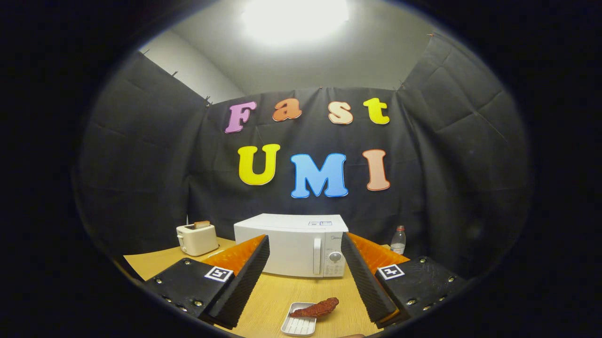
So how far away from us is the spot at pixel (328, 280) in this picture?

That's 16.6 in.

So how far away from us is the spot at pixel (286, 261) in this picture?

That's 17.3 in.

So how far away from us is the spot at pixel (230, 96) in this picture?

That's 80.7 in.

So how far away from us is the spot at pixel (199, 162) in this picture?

That's 39.7 in.

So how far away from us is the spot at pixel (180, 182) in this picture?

That's 34.4 in.

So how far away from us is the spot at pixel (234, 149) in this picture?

That's 40.7 in.

